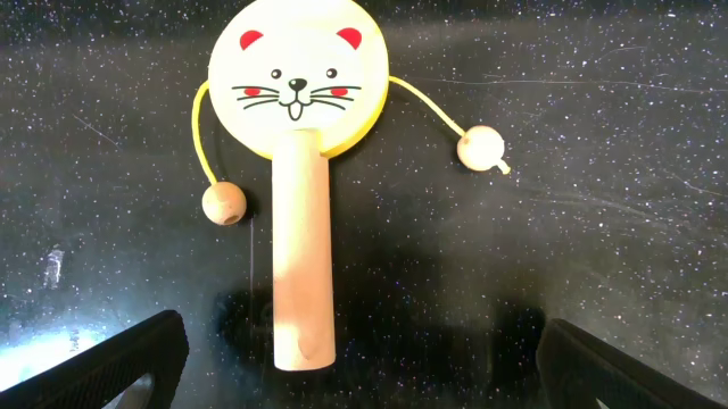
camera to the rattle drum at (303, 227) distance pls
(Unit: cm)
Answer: Around 9 cm.
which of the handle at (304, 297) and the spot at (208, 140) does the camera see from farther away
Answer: The spot at (208, 140) is the farther one.
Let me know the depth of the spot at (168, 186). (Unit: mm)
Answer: 108 mm, roughly.
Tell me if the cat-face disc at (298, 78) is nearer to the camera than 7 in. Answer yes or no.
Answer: yes
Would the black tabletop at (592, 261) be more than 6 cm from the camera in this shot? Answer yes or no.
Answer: yes
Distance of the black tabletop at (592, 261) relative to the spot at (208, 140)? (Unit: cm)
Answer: roughly 11 cm
